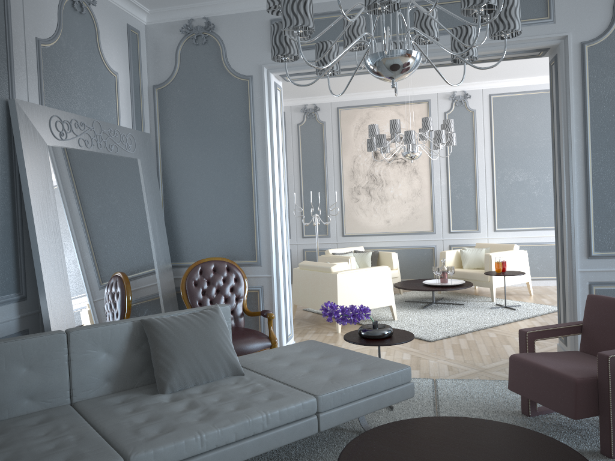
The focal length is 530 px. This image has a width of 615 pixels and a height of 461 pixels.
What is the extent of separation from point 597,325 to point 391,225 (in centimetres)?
469

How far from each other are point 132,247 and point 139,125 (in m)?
1.01

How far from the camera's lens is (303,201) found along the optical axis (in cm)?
770

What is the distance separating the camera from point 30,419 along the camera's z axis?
2107mm

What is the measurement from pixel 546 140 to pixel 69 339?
6466mm

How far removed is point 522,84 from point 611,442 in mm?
5668

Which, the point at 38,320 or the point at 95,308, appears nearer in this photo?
the point at 38,320

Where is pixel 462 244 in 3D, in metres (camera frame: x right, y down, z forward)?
(2.11, 0.32, 7.25)

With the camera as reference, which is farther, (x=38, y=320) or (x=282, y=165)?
(x=282, y=165)

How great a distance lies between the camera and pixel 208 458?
1.91m

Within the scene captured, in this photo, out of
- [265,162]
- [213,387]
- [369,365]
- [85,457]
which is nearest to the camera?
[85,457]

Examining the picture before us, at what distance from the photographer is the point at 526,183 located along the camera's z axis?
7056 mm

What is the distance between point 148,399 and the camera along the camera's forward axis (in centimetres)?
226

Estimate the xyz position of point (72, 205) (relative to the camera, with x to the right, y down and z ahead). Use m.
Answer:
(-1.36, -0.09, 3.08)

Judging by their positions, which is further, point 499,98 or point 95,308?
point 499,98

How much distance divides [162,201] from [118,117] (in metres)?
0.75

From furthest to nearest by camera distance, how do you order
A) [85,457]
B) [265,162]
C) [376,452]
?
[265,162], [376,452], [85,457]

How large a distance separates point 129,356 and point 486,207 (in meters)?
5.78

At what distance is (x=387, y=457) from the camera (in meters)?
1.93

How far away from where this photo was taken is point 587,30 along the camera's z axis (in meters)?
3.53

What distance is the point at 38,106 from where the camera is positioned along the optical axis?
2.90 m

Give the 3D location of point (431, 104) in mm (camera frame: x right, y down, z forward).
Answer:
(1696, -1594, 7282)

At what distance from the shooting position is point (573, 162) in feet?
11.7
